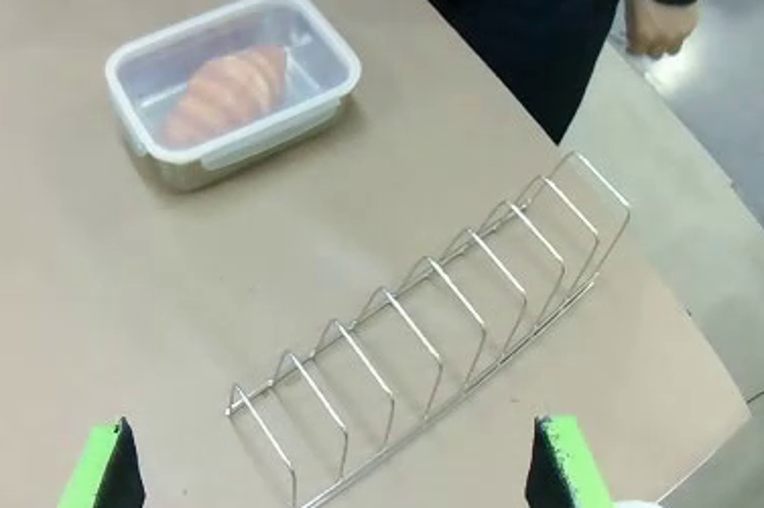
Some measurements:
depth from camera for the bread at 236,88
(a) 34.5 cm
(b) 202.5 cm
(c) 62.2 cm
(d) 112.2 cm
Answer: (c)
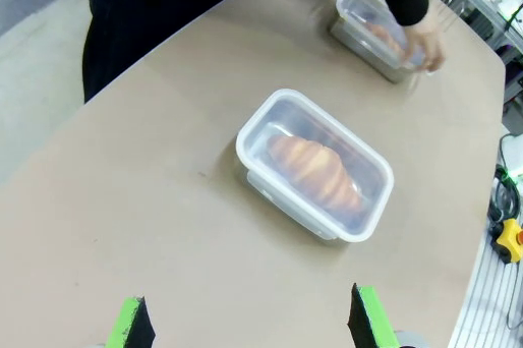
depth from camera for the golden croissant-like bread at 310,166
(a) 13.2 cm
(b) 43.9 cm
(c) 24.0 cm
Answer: (b)
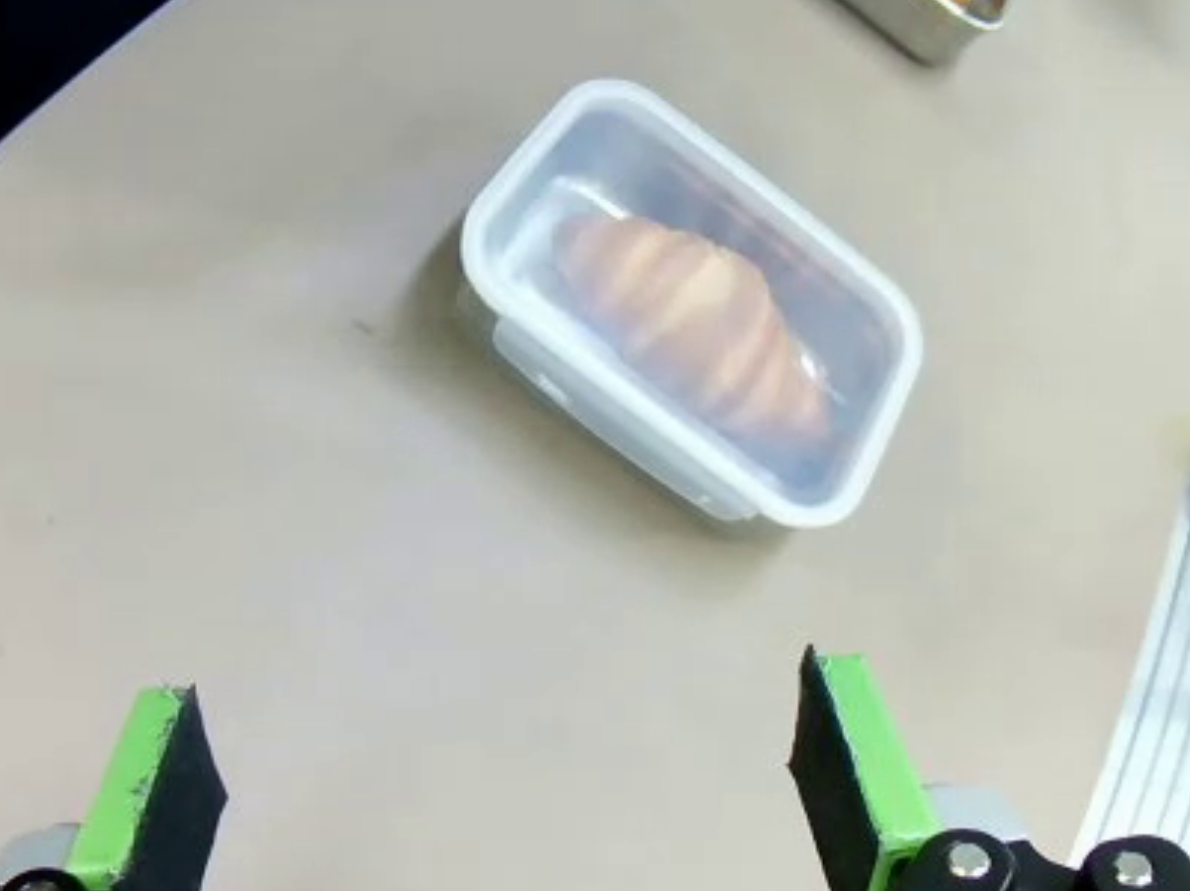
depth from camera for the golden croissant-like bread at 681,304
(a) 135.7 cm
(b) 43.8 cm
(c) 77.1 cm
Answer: (b)
